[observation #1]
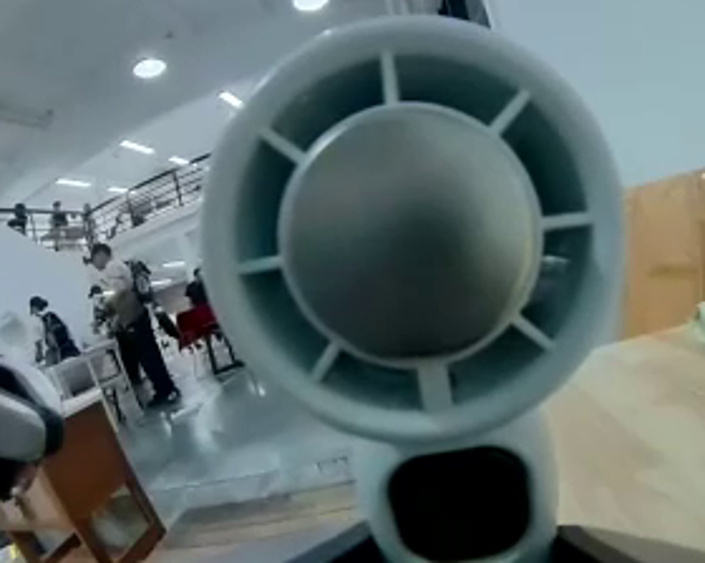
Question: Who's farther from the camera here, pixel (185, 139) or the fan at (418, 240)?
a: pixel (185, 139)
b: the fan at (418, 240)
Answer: a

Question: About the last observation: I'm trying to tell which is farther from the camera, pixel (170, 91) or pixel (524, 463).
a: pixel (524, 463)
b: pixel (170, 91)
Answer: b

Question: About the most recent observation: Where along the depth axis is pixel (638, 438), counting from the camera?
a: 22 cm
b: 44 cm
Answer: a

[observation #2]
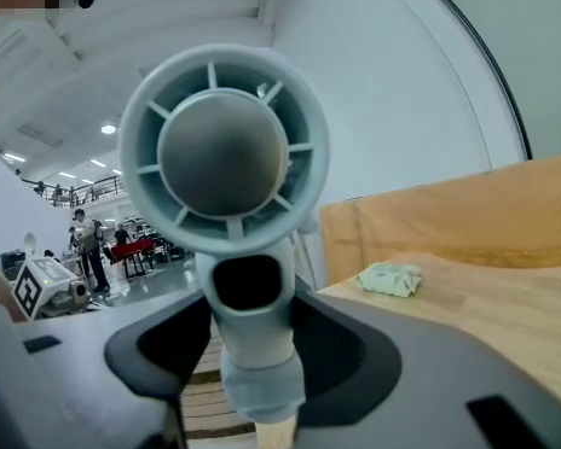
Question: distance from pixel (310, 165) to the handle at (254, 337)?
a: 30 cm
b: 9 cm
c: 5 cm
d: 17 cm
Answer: b

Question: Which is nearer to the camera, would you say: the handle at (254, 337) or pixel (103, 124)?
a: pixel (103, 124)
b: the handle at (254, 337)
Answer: b

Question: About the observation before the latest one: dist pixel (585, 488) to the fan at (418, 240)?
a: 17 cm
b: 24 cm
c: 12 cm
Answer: b

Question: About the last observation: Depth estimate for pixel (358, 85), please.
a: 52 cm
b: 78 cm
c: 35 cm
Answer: b

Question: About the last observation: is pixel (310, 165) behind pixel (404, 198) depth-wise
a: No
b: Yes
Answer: a

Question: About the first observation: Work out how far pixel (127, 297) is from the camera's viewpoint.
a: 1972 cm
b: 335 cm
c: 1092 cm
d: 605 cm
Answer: b

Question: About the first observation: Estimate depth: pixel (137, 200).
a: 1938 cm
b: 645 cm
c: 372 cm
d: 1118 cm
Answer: b

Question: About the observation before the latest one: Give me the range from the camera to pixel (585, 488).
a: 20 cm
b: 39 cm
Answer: a

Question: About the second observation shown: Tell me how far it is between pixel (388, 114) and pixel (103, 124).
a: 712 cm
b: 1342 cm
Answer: a

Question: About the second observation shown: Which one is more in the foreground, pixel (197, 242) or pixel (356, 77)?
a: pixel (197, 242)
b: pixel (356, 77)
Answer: a

